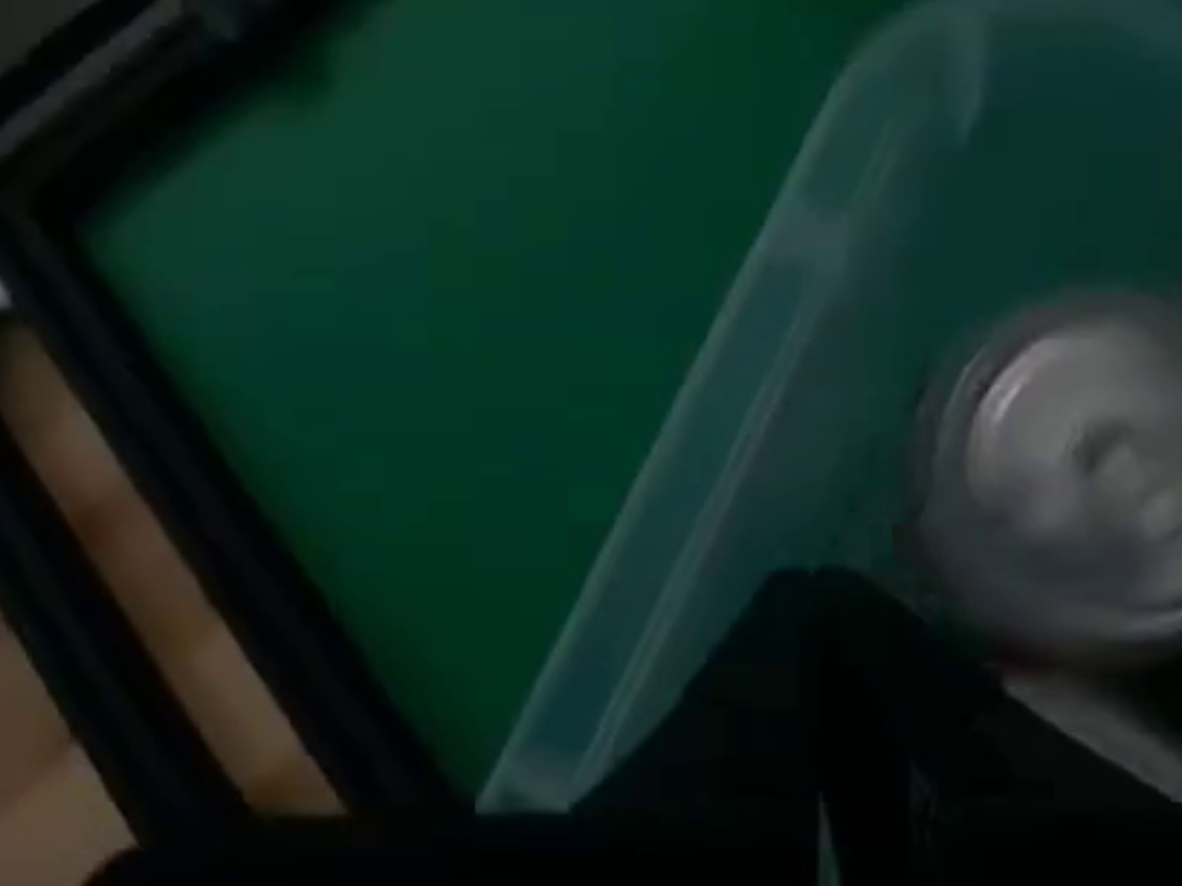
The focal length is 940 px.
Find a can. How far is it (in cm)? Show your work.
Location: (1116, 444)
Opposite edges: (1112, 293), (1112, 661)
Span in pixels = 661 − 293 = 368 px
True span ≈ 6.2 cm
Distance = focal length × true span / span in pixels = 940 × 6.2 / 368 = 15.8 cm
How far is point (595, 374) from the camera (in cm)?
29.4
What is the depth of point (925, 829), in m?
0.063
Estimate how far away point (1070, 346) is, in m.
0.157
